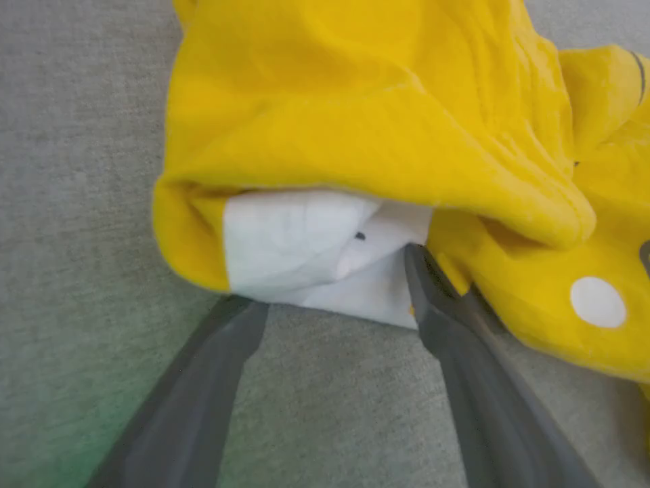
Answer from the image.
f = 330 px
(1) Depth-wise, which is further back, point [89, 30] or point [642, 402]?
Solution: point [642, 402]
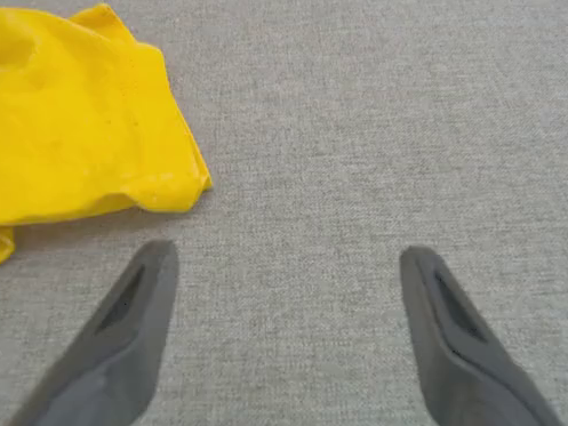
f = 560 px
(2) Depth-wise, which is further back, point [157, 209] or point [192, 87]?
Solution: point [192, 87]
